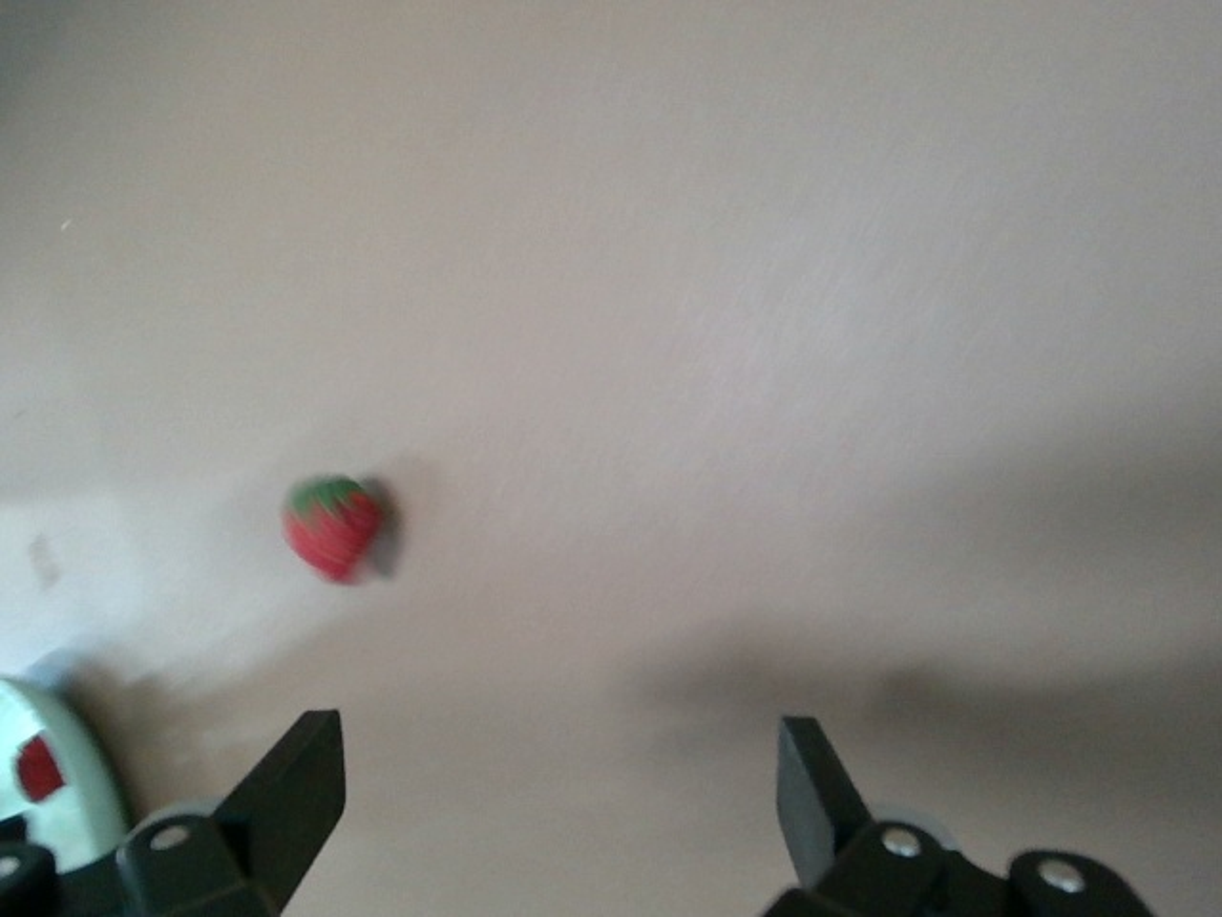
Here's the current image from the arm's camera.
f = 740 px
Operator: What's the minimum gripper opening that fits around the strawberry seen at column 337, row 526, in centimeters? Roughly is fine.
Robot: ~4 centimeters.
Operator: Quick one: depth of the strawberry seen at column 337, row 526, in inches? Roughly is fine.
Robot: ~11 inches.
